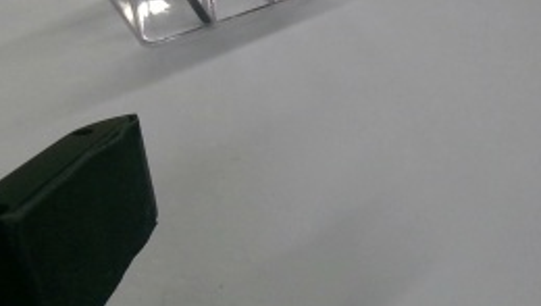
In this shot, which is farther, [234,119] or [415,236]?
[234,119]

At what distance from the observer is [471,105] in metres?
0.249

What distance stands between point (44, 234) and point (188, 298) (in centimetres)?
12.3

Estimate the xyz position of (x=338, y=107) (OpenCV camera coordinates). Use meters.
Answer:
(0.038, -0.025, 0.246)

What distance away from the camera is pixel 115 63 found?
0.860 feet

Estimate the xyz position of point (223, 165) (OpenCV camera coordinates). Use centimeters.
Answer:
(-2.1, 0.6, 22.1)

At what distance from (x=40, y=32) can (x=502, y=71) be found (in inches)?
10.71

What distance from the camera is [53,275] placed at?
0.068 m

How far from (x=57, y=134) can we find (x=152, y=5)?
0.083 meters

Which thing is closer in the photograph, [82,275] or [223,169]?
[82,275]

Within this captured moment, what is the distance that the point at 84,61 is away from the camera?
0.263m

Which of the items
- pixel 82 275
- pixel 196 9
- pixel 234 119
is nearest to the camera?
pixel 82 275

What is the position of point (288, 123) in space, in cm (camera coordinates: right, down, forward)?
(1.0, -1.5, 23.9)

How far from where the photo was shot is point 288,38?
28.0 centimetres

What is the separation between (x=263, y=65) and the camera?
10.41 inches

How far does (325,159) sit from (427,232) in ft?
0.200

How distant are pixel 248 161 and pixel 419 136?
92mm

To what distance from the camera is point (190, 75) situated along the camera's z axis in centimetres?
25.8

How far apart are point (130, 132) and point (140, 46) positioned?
19.6 centimetres

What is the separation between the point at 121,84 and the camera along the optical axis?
9.95 inches

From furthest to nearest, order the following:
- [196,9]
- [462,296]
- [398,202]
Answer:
[196,9]
[398,202]
[462,296]

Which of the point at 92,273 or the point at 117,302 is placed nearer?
the point at 92,273

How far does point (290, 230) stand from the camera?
20.1 cm
